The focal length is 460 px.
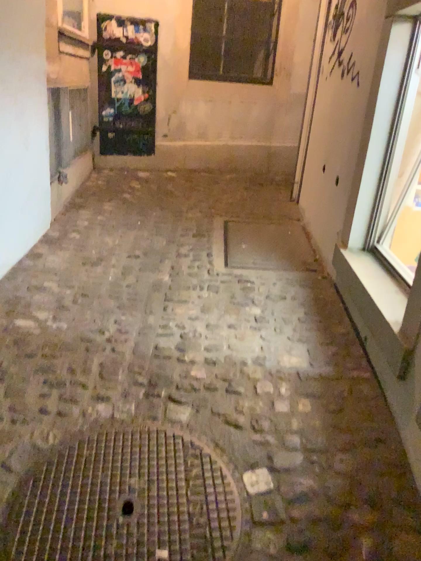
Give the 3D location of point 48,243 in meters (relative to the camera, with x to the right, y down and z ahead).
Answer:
(-1.06, -0.20, 3.05)

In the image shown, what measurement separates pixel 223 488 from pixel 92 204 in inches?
115

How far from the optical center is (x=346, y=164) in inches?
107

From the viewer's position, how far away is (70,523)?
135cm

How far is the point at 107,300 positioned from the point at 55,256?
0.61 metres

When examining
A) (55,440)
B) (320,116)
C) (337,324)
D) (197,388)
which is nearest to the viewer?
(55,440)

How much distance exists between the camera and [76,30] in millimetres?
3783

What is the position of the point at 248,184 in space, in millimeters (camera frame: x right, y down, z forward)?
(411, -973, 4992)

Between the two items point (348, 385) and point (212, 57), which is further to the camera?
point (212, 57)

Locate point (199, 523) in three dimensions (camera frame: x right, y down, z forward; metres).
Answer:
(-0.03, 0.74, 1.38)

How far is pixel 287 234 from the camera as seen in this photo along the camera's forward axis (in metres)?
3.59

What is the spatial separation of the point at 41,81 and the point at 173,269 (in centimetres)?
139

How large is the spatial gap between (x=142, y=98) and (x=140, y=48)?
455 mm

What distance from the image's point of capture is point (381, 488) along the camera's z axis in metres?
1.48

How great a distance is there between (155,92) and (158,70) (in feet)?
0.67

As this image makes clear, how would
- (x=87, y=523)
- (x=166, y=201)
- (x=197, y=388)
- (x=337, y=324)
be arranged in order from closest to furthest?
(x=87, y=523) → (x=197, y=388) → (x=337, y=324) → (x=166, y=201)

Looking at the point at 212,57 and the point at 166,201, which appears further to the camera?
the point at 212,57

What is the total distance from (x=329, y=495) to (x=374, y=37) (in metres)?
2.25

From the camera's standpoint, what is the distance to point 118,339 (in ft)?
7.20

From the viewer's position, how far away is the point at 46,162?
3.00 meters

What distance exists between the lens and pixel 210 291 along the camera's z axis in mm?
2684

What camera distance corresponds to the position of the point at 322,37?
3645 mm

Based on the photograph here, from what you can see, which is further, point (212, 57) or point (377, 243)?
point (212, 57)
